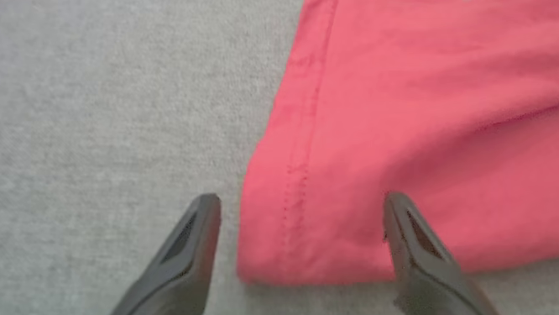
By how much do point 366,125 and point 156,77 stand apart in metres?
0.089

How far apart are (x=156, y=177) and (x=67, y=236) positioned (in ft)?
0.104

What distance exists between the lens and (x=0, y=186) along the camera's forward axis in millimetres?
131

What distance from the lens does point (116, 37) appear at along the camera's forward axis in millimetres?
193

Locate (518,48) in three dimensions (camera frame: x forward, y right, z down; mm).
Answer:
(178, 106, -49)

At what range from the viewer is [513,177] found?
14.8cm

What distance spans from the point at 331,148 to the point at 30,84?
120mm

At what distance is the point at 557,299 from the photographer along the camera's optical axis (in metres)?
0.125

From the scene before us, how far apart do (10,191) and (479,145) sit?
166mm

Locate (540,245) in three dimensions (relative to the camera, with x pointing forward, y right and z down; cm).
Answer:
(13.0, 8.7, 2.9)

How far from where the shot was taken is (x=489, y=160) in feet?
0.504

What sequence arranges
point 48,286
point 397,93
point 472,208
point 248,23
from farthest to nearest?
point 248,23, point 397,93, point 472,208, point 48,286

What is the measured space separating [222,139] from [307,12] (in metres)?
0.096

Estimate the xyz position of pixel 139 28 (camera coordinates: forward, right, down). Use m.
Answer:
(0.200, -0.066, -0.061)

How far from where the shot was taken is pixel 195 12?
219 mm

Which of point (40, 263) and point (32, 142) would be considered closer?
point (40, 263)

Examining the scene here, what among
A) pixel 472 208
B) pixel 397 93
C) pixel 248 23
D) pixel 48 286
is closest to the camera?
pixel 48 286

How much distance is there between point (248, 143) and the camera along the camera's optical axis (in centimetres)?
15.4

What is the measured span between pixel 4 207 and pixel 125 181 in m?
0.035

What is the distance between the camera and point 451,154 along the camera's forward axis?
15.1 cm

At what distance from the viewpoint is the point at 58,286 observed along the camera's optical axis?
11.3cm

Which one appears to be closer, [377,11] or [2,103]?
[2,103]

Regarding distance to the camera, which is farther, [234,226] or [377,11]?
[377,11]
